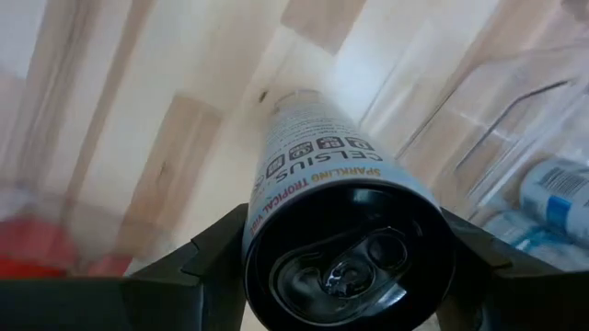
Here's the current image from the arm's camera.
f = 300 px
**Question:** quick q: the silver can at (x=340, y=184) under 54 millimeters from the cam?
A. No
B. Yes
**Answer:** A.

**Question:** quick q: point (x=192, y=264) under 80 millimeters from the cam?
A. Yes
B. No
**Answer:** A.

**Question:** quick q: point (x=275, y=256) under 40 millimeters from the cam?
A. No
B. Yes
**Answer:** A.

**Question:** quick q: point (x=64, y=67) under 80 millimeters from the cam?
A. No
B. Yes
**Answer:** A.

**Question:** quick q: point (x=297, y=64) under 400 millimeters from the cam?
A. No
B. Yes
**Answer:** B.

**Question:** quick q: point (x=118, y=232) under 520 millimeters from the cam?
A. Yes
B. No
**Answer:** A.

